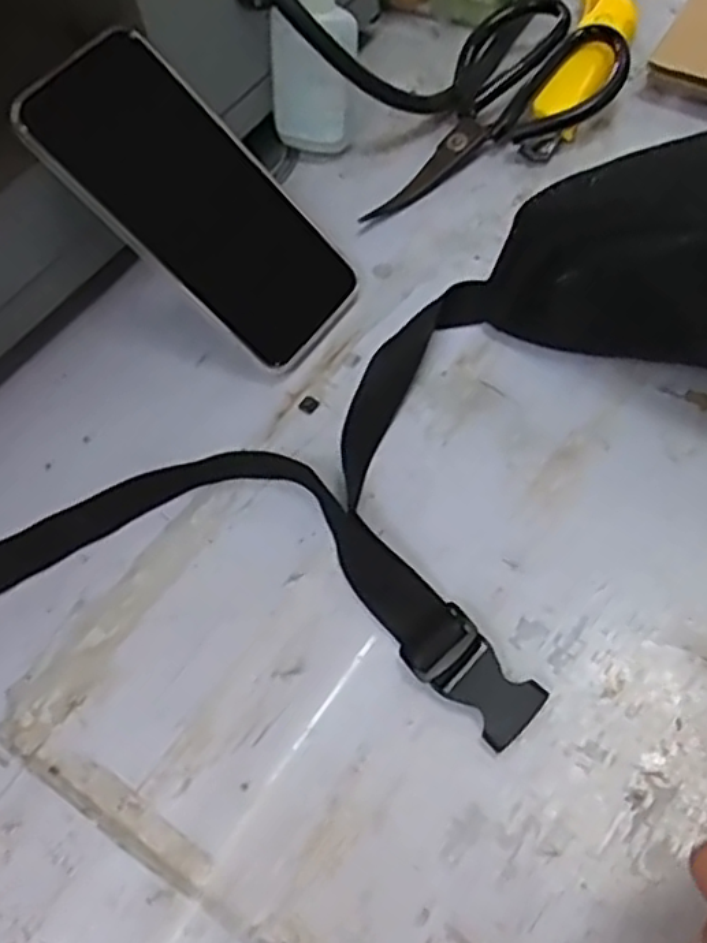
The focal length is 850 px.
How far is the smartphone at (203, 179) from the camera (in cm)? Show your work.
Opposite edges: (59, 66), (325, 332)
Physical span across the line of sight ~ 18.6 cm
Span in pixels = sqrt((325 - 59)**2 + (332 - 66)**2) = 376 px
Distance = focal length * physical span / span in pixels = 850 * 18.6 / 376 = 42.0 cm
